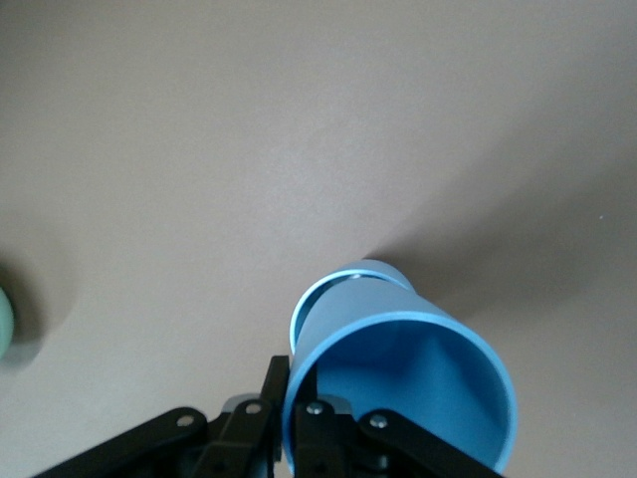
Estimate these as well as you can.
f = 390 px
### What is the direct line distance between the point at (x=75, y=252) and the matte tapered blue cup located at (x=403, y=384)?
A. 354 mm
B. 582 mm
A.

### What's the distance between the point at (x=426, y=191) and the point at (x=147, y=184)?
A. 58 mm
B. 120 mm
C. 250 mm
C.

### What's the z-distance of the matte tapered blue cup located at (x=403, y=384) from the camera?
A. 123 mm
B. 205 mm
B.

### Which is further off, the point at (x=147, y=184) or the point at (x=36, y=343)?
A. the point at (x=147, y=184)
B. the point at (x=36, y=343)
B.

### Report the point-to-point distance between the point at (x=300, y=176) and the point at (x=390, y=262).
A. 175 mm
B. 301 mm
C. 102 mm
C.

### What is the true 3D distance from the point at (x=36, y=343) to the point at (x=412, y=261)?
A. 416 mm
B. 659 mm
A.

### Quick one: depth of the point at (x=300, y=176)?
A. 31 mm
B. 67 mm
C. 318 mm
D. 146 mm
C.

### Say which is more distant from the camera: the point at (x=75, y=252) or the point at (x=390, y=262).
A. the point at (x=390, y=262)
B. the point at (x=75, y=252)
B.

